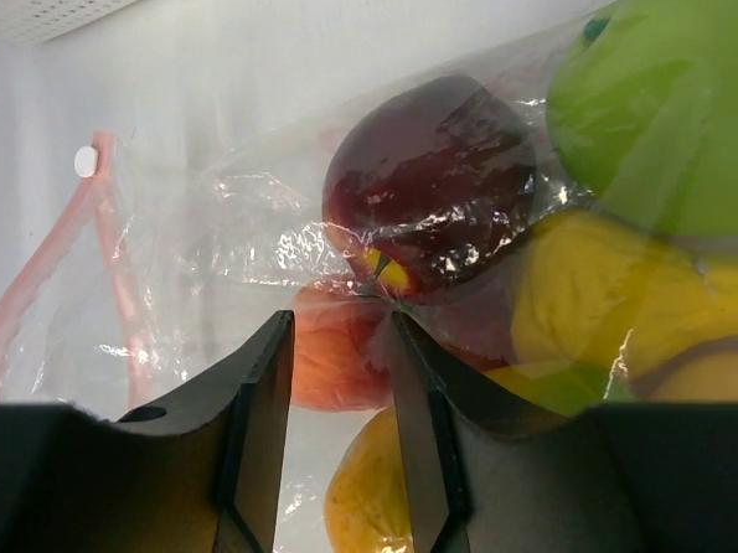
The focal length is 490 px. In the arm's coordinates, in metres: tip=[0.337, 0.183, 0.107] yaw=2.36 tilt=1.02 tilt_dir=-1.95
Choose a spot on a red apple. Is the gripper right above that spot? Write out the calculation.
Red apple: at (431, 177)
Going straight down, the gripper lands at: (373, 318)
Offset right in the picture ~ 0.026 m
Offset up in the picture ~ 0.044 m
Picture right, in the arm's axes = (cos(yaw), sin(yaw)) = (cos(2.36), sin(2.36)) = (-0.710, 0.704)
Picture up, in the arm's axes = (-sin(yaw), cos(yaw)) = (-0.704, -0.710)
Move = offset right * picture right + offset up * picture up = 0.026 * (-0.710, 0.704) + 0.044 * (-0.704, -0.710) = (-0.049, -0.013) m
Target = tip + move = (0.337, 0.183) + (-0.049, -0.013) = (0.288, 0.170) m
Distance to move = sqrt((-0.049)**2 + (-0.013)**2) = 0.051 m
Lined up (within 0.02 m)? 0.051 >= 0.02, so no
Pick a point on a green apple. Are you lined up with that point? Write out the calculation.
Green apple: at (643, 99)
Going straight down, the gripper lands at: (373, 318)
Offset right in the picture ~ 0.081 m
Offset up in the picture ~ 0.059 m
Picture right, in the arm's axes = (cos(yaw), sin(yaw)) = (cos(2.36), sin(2.36)) = (-0.710, 0.704)
Picture up, in the arm's axes = (-sin(yaw), cos(yaw)) = (-0.704, -0.710)
Move = offset right * picture right + offset up * picture up = 0.081 * (-0.710, 0.704) + 0.059 * (-0.704, -0.710) = (-0.099, 0.015) m
Target = tip + move = (0.337, 0.183) + (-0.099, 0.015) = (0.238, 0.198) m
Distance to move = sqrt((-0.099)**2 + 0.015**2) = 0.100 m
Lined up (within 0.02 m)? 0.100 >= 0.02, so no
